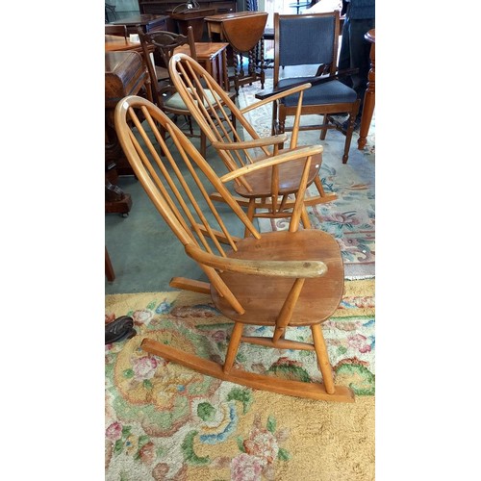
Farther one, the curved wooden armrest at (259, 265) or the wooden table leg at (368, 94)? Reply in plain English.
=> In terms of distance to the camera, between the curved wooden armrest at (259, 265) and the wooden table leg at (368, 94) the larger belongs to the wooden table leg.
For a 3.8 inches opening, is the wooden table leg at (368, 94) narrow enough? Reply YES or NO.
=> YES
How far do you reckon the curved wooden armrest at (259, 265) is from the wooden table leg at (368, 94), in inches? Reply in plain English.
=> The distance from the curved wooden armrest at (259, 265) to the wooden table leg at (368, 94) is 75 inches.
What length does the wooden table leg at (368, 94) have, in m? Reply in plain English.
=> Measured along its longest side, the wooden table leg at (368, 94) is about 0.72 metres.
